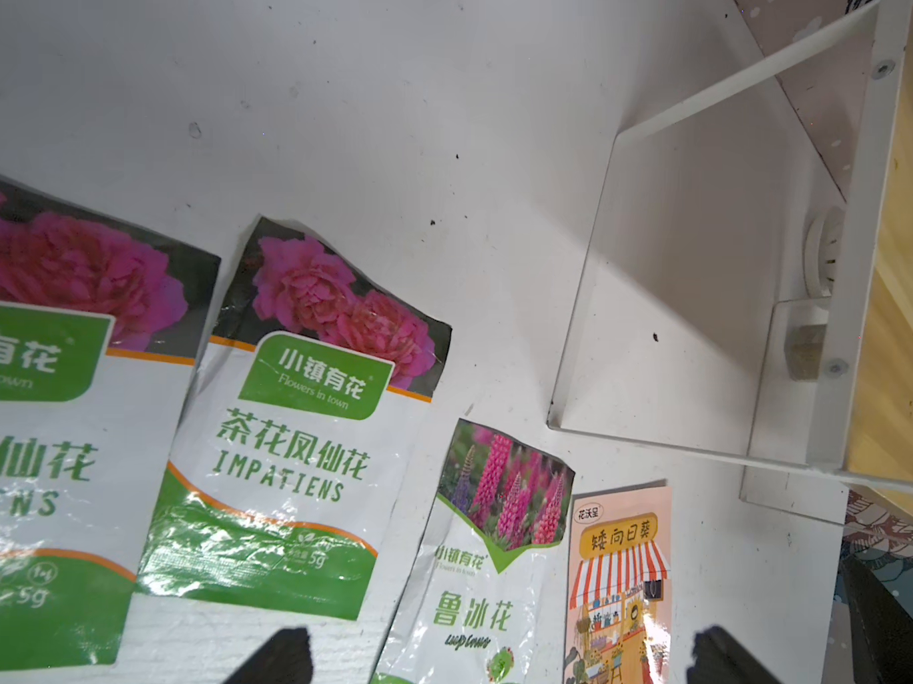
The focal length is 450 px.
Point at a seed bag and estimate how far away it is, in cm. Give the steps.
Pixel: (324, 359)
Edges: (189, 400), (403, 474)
Size in pixels = √((403 − 189)² + (474 − 400)²) = 226 px
Real size ≈ 9.7 cm
Distance from the camera = focal length × real size / size in pixels = 450 × 9.7 / 226 = 19.3 cm
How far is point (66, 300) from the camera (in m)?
0.15
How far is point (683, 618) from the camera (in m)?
0.40
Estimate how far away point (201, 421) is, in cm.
17.8
